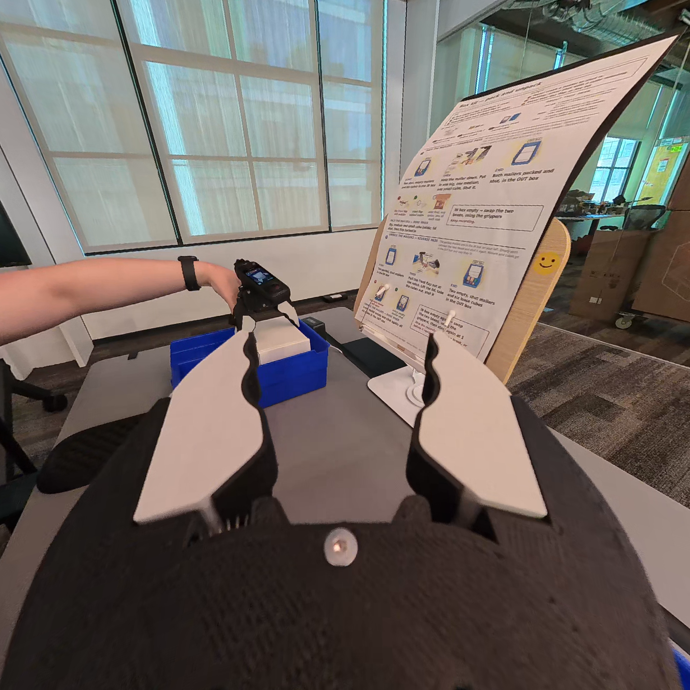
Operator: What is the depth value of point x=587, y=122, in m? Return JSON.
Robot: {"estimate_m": 0.31}
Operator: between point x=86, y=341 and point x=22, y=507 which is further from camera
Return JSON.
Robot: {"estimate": "point x=86, y=341"}
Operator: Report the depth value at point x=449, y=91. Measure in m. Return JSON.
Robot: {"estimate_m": 3.00}
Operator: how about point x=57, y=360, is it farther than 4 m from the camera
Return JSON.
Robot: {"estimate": false}
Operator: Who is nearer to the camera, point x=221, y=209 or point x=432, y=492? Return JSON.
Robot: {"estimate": "point x=432, y=492"}
